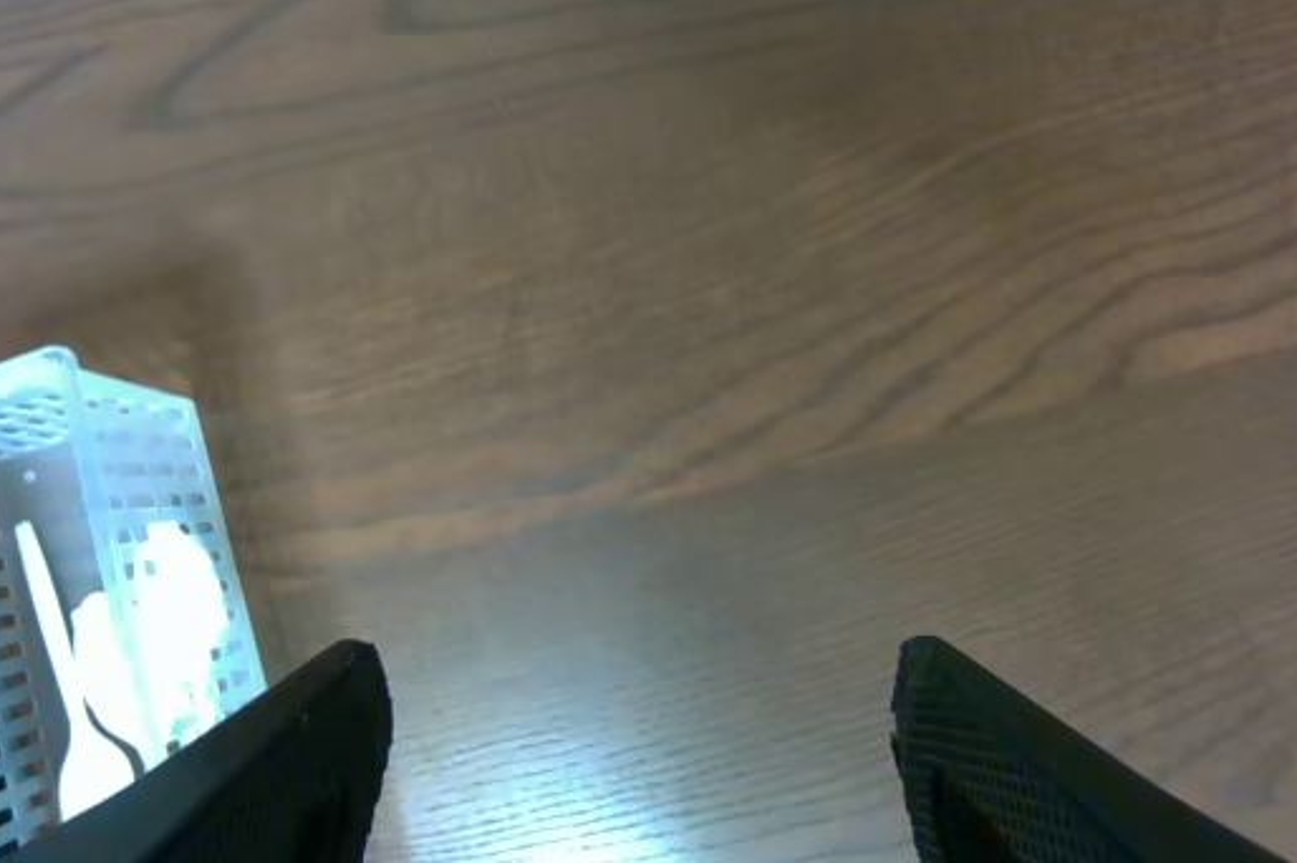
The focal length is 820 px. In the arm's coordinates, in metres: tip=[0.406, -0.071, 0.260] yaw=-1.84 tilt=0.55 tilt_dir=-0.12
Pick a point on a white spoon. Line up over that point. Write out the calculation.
White spoon: pixel (97, 773)
Spot straight below the gripper: (684, 554)
Gap right in the image ~ -0.268 m
Gap up in the image ~ -0.103 m
Image right, in the arm's axes = (cos(yaw), sin(yaw)) = (cos(-1.84), sin(-1.84)) = (-0.266, -0.964)
Image up, in the arm's axes = (-sin(yaw), cos(yaw)) = (0.964, -0.266)
Move = gap right * image right + gap up * image up = -0.268 * (-0.266, -0.964) + (-0.103) * (0.964, -0.266) = (-0.028, 0.286) m
Target = tip + move = (0.406, -0.071) + (-0.028, 0.286) = (0.378, 0.215) m
Length of the move = sqrt((-0.028)**2 + 0.286**2) = 0.287 m
Already lined up (within 0.02 m)? 0.287 >= 0.02, so no
